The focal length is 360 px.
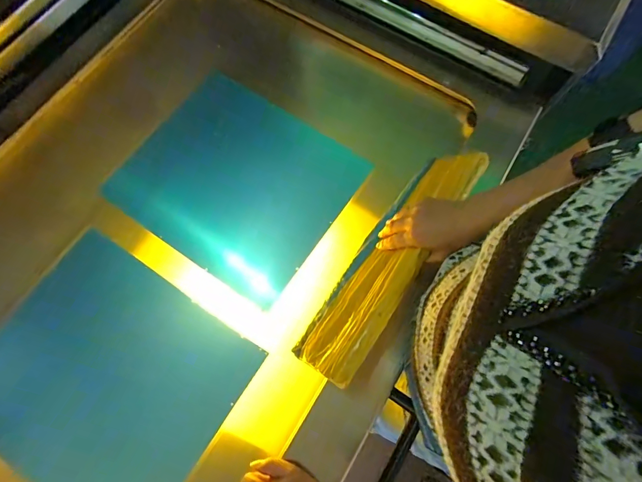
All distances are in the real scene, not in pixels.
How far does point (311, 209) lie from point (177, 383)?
0.461 metres

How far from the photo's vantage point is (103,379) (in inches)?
26.68

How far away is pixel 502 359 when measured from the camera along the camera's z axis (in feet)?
0.706

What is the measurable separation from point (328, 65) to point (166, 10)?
0.373 meters

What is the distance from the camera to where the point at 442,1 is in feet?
2.109

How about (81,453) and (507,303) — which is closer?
(507,303)

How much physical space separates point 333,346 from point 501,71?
62.5cm

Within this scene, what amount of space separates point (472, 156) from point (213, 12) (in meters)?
0.658

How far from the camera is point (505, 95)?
732 mm

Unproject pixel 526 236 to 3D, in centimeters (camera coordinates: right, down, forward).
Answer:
(14.0, -0.3, 24.3)

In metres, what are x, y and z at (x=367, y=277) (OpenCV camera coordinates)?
(0.069, 0.054, 0.534)

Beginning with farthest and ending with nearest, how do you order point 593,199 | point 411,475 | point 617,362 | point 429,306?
point 411,475 > point 429,306 > point 593,199 > point 617,362

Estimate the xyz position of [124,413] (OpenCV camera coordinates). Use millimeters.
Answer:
(-363, 319, 659)

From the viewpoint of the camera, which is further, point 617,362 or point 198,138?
point 198,138

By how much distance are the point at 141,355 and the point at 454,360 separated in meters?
0.704

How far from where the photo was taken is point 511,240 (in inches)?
9.87

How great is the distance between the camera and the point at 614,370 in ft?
0.578

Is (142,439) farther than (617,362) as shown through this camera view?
Yes

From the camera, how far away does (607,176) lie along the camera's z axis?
0.231m

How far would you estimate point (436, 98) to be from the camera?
73.1cm

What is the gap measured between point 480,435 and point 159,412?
67.5cm

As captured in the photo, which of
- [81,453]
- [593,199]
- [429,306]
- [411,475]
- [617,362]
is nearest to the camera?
[617,362]

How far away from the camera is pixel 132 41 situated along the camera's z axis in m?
0.769
